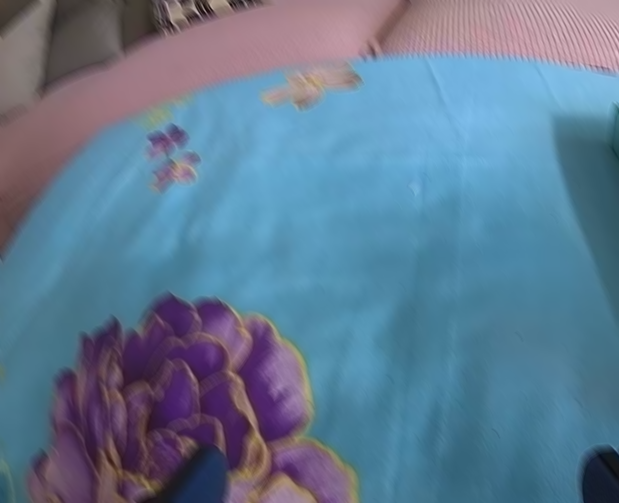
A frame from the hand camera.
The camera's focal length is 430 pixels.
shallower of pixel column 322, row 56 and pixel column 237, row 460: Pixel column 237, row 460
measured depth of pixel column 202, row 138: 333 mm
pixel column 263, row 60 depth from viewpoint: 477 mm
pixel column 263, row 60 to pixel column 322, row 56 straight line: 70 mm
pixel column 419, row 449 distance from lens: 127 mm
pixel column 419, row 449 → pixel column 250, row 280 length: 116 mm
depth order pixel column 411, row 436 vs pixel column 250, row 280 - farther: Pixel column 250, row 280
